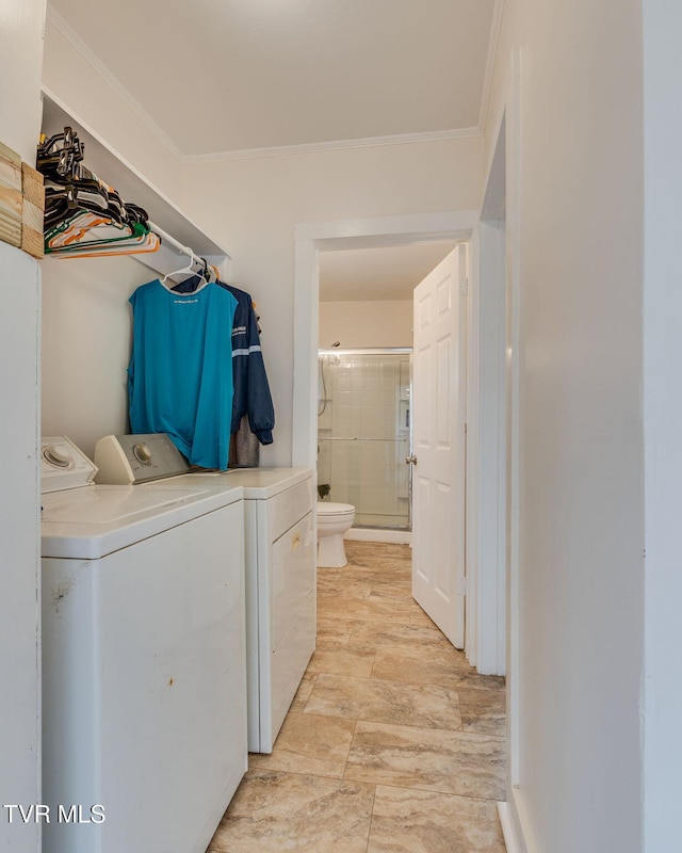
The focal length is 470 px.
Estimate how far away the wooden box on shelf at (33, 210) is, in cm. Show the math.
Edge pixels: (33, 168), (32, 256)
Physical span ≈ 12.6 cm
Span in the image = √((33 - 32)² + (256 - 168)²) = 88 px
Distance = focal length × physical span / span in the image = 470 × 12.6 / 88 = 67.3 cm
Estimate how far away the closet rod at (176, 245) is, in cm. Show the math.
Edge pixels: (148, 222), (205, 265)
Physical span ≈ 27.5 cm
Span in the image = √((205 - 148)² + (265 - 222)²) = 71 px
Distance = focal length × physical span / span in the image = 470 × 27.5 / 71 = 182.0 cm
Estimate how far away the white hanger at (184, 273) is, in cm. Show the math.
Edge pixels: (202, 258), (171, 291)
Physical span ≈ 19.4 cm
Span in the image = √((202 - 171)² + (291 - 258)²) = 45 px
Distance = focal length × physical span / span in the image = 470 × 19.4 / 45 = 202.6 cm
